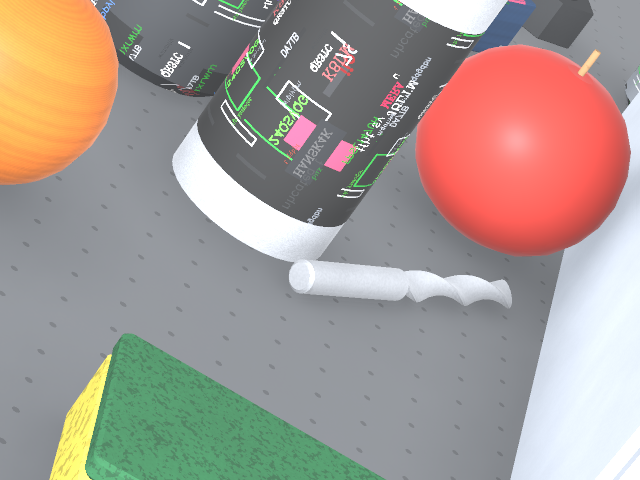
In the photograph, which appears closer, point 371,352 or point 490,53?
point 371,352

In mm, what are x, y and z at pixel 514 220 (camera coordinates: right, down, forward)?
(66, -7, 789)

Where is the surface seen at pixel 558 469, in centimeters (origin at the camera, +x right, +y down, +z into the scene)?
(6.5, 6.3, 63.9)

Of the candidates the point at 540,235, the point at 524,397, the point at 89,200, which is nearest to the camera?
the point at 89,200

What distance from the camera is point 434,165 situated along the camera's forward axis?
0.798 meters

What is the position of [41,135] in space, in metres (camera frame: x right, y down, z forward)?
(-0.074, -0.028, 0.616)

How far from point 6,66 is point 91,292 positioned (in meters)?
0.068

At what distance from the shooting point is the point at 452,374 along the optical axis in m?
0.725

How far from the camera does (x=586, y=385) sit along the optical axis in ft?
2.217

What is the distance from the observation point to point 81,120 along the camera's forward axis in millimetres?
622

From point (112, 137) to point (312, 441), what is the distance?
177mm

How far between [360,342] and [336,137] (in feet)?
0.206

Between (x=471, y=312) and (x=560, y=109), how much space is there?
76mm

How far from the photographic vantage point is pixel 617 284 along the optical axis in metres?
0.730

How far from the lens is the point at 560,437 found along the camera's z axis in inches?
26.10

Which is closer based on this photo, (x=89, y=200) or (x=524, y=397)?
(x=89, y=200)

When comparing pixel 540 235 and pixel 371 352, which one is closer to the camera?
pixel 371 352

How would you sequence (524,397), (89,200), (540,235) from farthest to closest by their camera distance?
(540,235) > (524,397) > (89,200)

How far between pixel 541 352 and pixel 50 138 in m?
0.224

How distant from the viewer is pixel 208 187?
0.711 metres

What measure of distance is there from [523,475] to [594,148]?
152 mm

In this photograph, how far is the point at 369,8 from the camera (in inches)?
26.74

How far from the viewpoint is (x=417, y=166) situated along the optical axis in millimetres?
816
